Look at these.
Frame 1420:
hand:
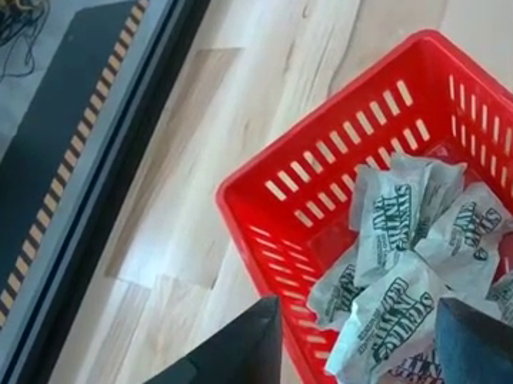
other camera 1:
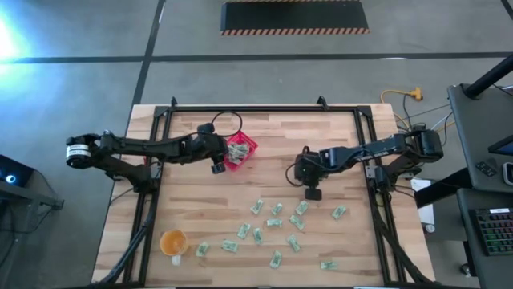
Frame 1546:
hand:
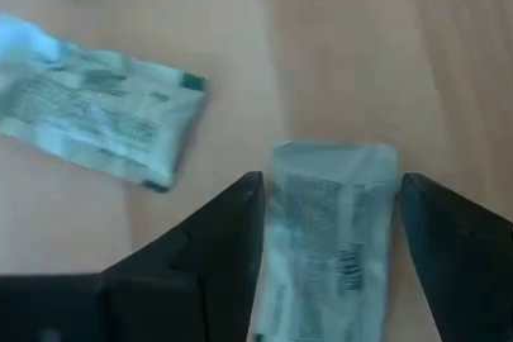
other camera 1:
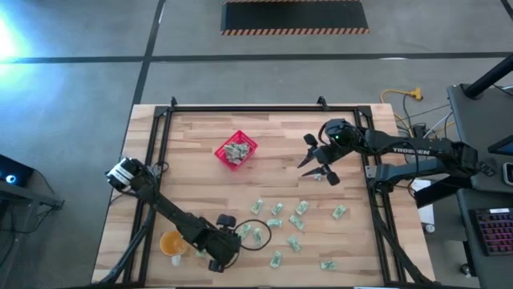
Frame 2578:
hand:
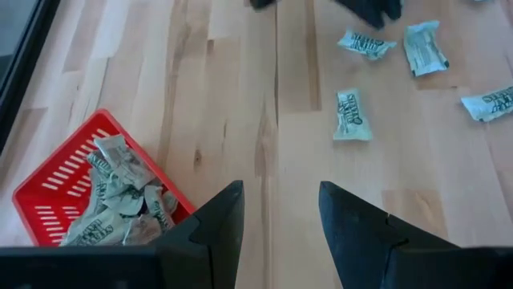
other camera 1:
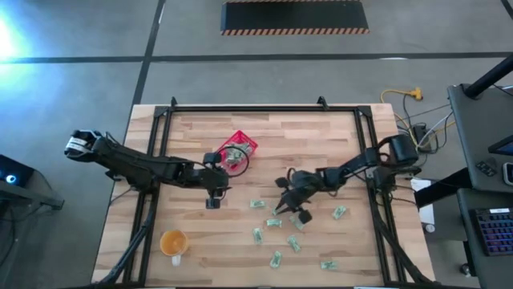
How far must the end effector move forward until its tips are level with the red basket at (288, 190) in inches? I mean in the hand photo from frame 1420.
4.2
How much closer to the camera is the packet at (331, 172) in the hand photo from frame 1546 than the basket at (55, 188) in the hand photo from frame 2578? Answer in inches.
5.6
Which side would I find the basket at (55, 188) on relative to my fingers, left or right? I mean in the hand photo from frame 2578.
left
